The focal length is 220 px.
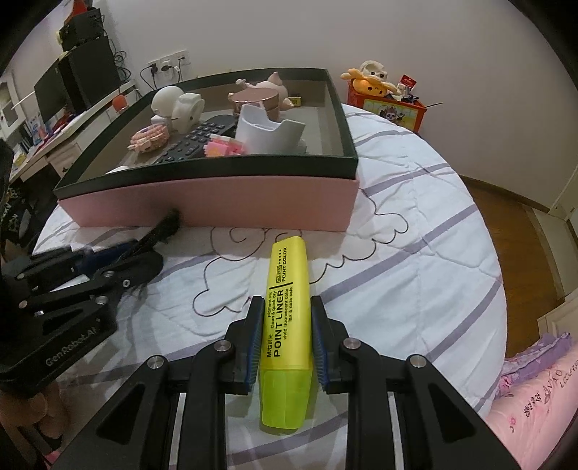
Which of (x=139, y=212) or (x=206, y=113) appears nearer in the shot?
(x=139, y=212)

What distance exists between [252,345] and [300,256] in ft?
0.190

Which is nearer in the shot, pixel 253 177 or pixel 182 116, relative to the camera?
pixel 253 177

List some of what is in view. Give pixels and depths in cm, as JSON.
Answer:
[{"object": "yellow plastic highlighter", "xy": [287, 289], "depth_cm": 11.1}]

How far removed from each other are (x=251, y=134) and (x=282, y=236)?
76 millimetres

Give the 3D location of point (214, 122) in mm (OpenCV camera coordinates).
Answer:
(-79, -141, 212)

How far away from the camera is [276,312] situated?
0.348 ft

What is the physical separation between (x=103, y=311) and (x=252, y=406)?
9.0cm

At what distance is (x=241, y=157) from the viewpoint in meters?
0.110

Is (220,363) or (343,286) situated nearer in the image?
(220,363)

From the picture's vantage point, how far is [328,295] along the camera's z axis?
12.7 centimetres

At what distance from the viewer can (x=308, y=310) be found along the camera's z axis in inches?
4.08

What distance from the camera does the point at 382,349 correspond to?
106 millimetres

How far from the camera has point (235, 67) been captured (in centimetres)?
79.6

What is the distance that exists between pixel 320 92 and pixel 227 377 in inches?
12.82

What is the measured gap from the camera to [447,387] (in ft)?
0.157

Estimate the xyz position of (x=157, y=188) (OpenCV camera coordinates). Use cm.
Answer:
(-8.4, -3.9, 12.7)

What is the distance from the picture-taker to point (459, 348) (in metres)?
0.099
